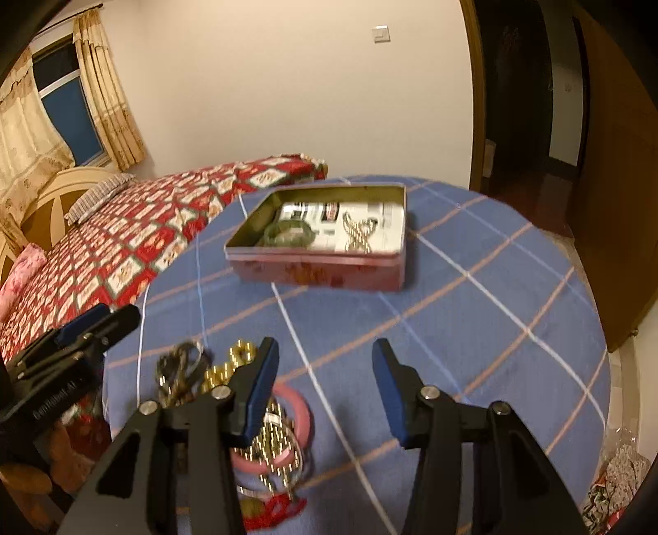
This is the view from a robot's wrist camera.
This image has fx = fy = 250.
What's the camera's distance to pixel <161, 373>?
Pixel <161, 373> appears at a camera distance of 19.4 centimetres.
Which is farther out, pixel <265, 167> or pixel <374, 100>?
Of pixel <265, 167> and pixel <374, 100>, the one sitting further away is pixel <374, 100>.
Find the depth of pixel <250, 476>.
The camera depth at pixel <250, 476> is 13.8 centimetres.
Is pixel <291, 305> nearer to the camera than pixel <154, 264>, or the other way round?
Between pixel <291, 305> and pixel <154, 264>, the nearer to the camera turns out to be pixel <291, 305>.
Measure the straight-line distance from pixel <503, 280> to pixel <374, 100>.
In the real scene, pixel <503, 280> and pixel <374, 100> are separated by 130.6 centimetres, point to point.
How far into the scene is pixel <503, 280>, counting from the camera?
The camera sees pixel <503, 280> at a depth of 21.3 centimetres.
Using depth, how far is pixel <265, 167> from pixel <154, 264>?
Measured point to point, pixel <265, 167> and pixel <154, 264> are 38.0 centimetres apart.
